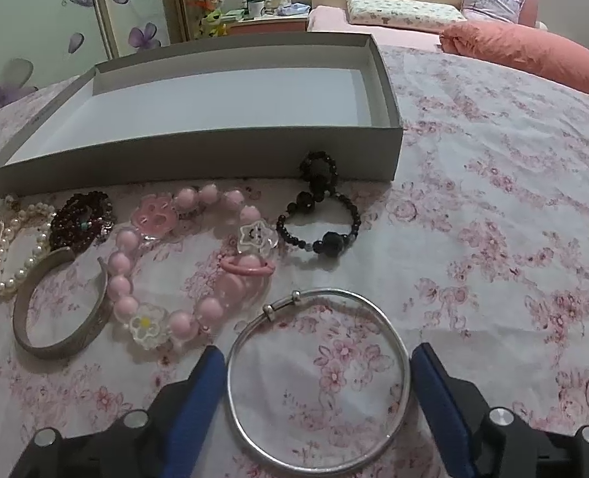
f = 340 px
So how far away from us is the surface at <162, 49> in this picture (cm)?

31.7 cm

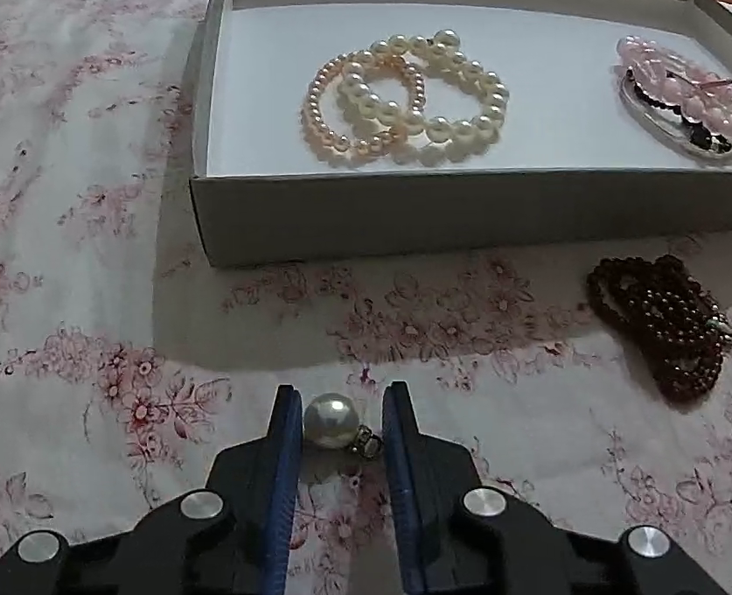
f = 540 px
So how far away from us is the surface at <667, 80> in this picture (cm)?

21.3 cm

